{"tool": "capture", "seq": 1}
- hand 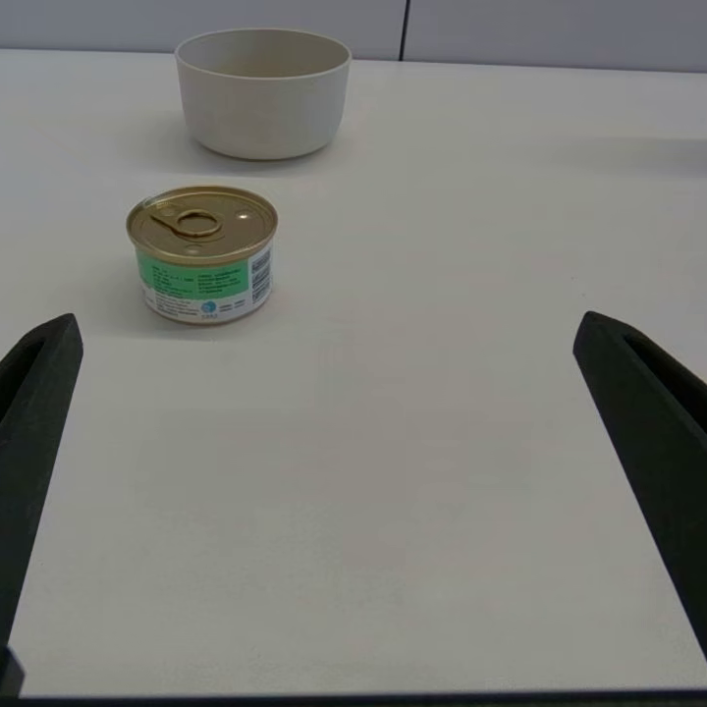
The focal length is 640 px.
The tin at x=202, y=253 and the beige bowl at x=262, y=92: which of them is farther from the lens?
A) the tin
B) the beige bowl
B
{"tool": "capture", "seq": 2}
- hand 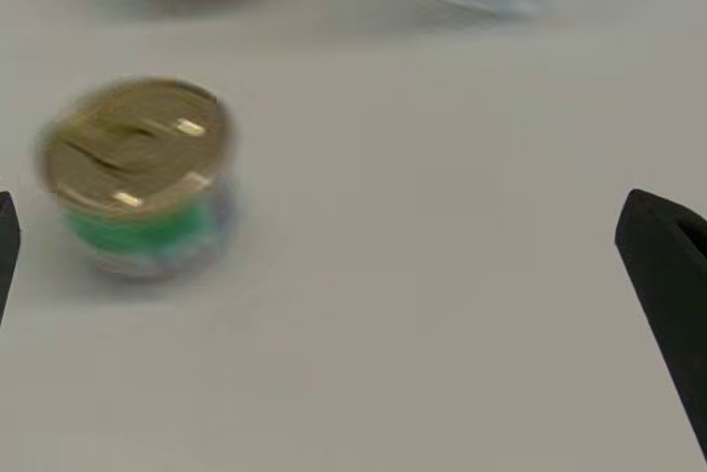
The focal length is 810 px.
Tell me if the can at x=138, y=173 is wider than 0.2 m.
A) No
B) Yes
A
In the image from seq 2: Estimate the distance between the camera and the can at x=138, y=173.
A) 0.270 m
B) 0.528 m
A
